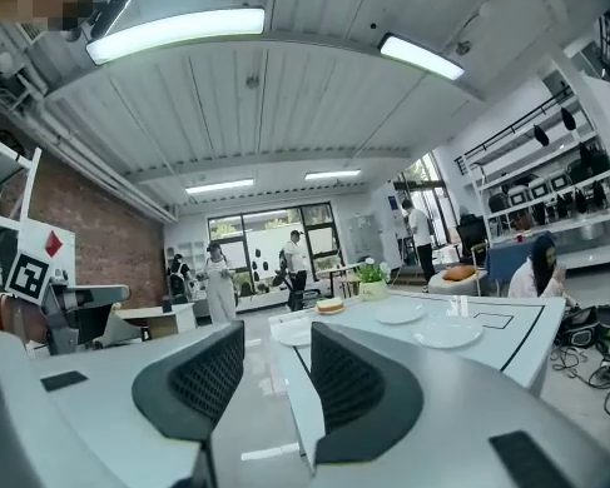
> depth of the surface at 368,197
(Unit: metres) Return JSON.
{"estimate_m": 5.40}
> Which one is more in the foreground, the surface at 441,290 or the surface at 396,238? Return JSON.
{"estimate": "surface at 441,290"}
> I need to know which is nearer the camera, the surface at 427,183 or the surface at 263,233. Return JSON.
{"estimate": "surface at 263,233"}
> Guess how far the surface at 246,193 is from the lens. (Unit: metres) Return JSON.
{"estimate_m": 4.36}
